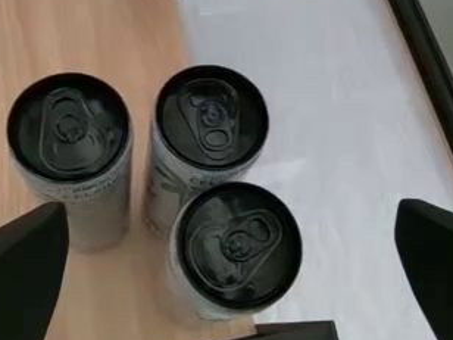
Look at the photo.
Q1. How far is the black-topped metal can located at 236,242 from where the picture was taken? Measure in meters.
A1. 0.202

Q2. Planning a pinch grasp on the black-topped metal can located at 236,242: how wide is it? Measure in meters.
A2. 0.056

